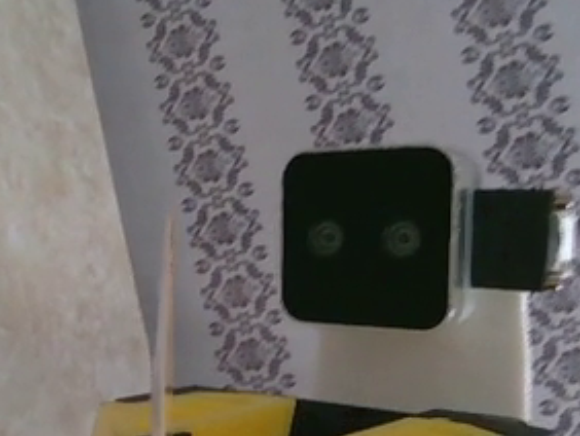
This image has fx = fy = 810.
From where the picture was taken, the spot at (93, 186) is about 66.6 centimetres away.
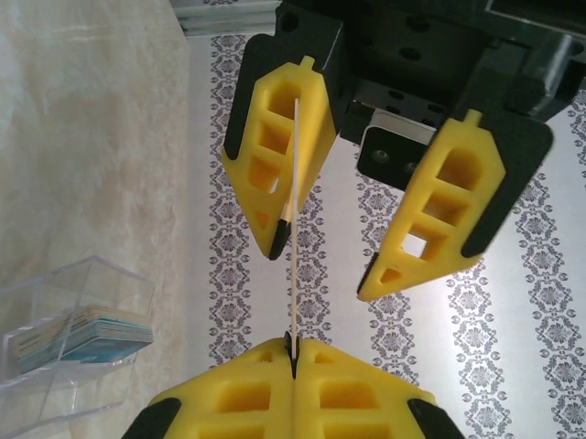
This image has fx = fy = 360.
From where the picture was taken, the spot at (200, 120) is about 68.6 centimetres away.
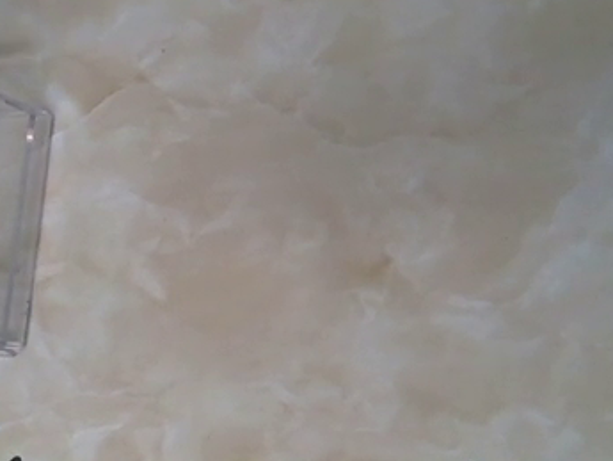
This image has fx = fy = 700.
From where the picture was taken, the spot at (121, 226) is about 27.6 centimetres away.
